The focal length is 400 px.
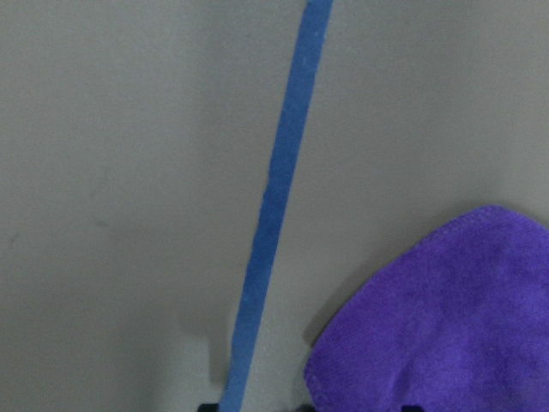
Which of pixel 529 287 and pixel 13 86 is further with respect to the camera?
pixel 529 287

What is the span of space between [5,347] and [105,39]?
0.126 m

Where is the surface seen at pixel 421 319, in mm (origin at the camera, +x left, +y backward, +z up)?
(-60, -163, -47)

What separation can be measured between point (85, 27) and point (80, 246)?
80 mm

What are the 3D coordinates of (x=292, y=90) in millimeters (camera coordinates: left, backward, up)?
(-7, -149, 43)

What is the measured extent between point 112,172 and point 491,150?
14.9 cm

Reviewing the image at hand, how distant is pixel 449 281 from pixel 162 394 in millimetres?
128

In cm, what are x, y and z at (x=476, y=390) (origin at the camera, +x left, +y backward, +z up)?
(-8.5, -16.8, -7.9)

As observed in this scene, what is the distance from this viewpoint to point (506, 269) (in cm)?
16.2

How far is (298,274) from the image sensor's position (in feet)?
0.535

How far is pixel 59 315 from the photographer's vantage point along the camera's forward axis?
0.515 ft

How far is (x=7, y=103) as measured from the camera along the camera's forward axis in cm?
14.2

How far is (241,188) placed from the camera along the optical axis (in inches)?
6.08

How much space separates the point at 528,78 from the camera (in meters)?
0.157

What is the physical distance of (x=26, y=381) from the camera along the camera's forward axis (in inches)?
6.31

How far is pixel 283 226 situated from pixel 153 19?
90mm

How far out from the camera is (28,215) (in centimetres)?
14.9

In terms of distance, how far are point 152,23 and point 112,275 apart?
0.095 metres

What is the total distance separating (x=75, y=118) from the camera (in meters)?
0.145
